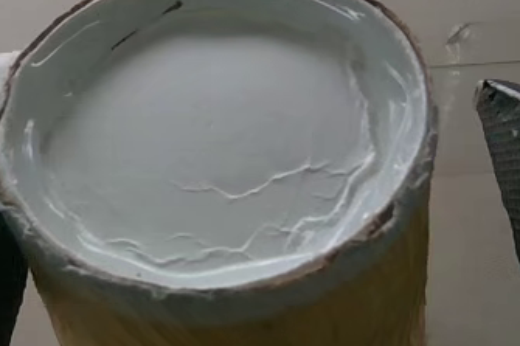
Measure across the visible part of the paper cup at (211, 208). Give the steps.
True span ~ 4.6 cm
Edges: (0, 208), (426, 208)
Span in the image = 426 - 0 = 426 px
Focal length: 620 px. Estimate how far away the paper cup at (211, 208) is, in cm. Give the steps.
Distance = focal length * true span / span in the image = 620 * 4.6 / 426 = 6.7 cm
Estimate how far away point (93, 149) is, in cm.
7.4
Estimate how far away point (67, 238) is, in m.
0.065
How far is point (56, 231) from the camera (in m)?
0.065
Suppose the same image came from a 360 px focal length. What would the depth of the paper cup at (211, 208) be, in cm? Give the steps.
Distance = focal length * true span / span in the image = 360 * 4.6 / 426 = 3.9 cm
